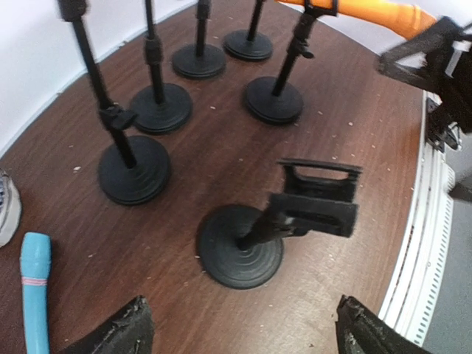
### Suppose the blue microphone seen at (x=35, y=259) gets carried past the orange microphone seen at (x=407, y=20) to its far side. Would it go left or right across the image?
right

### To stack the blue microphone seen at (x=35, y=259) on top of the orange microphone seen at (x=407, y=20), which way across the picture must the blue microphone seen at (x=35, y=259) be moved, right or left?
right

